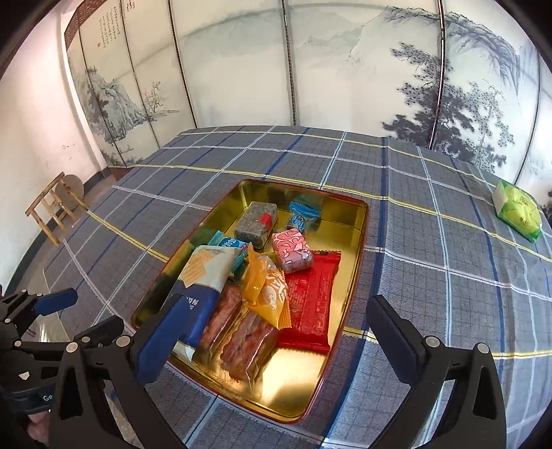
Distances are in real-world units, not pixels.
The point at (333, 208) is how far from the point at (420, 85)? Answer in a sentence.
The Euclidean distance from the point at (420, 85) to the point at (333, 208) measures 56.6 cm.
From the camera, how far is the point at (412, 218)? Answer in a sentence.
The camera is separated from the point at (412, 218) by 27.3 cm.
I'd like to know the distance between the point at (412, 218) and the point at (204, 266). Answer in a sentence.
The direct distance between the point at (412, 218) and the point at (204, 266) works out to 29.2 cm.
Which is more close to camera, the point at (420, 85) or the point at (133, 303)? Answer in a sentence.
Weighing the point at (420, 85) against the point at (133, 303) for camera distance, the nearer is the point at (133, 303).
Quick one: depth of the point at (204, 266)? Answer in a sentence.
From the lens, the point at (204, 266) is about 20.7 cm away.
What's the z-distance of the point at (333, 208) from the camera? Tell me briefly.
The point at (333, 208) is at a depth of 26.4 cm.
